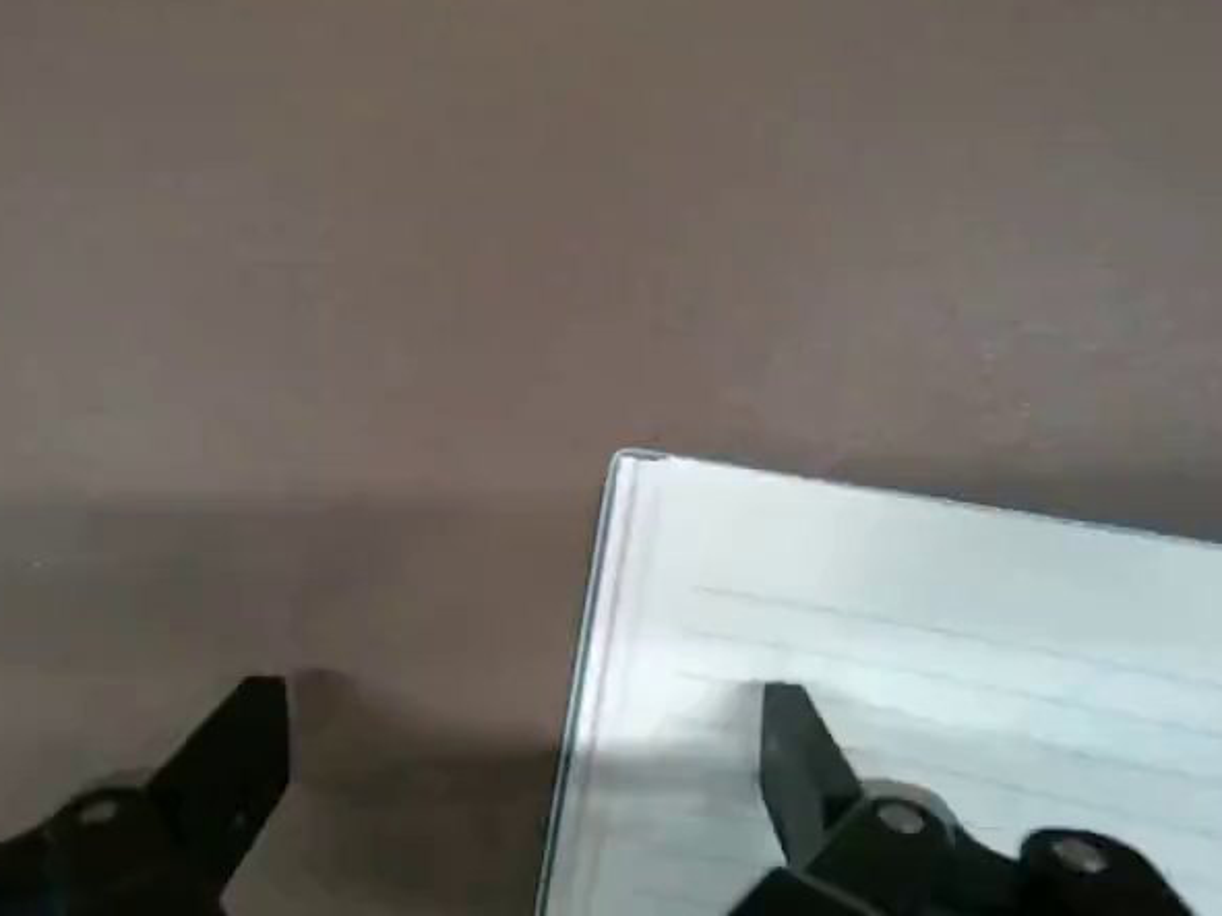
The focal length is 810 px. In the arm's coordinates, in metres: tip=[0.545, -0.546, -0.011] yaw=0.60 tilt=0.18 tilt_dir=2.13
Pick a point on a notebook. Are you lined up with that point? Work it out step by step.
Notebook: pixel (1024, 666)
Where the gripper would land: (527, 691)
Error right in the picture ≈ 0.088 m
Error up in the picture ≈ 0.008 m
Picture right, in the arm's axes = (cos(yaw), sin(yaw)) = (cos(0.60), sin(0.60)) = (0.825, 0.565)
Picture up, in the arm's axes = (-sin(yaw), cos(yaw)) = (-0.565, 0.825)
Move = error right * picture right + error up * picture up = 0.088 * (0.825, 0.565) + 0.008 * (-0.565, 0.825) = (0.068, 0.056) m
Goal = tip + move = (0.545, -0.546) + (0.068, 0.056) = (0.613, -0.490) m
Length of the move = sqrt(0.068^2 + 0.056^2) = 0.088 m
Lined up (within 0.02 m)? 0.088 >= 0.02, so no
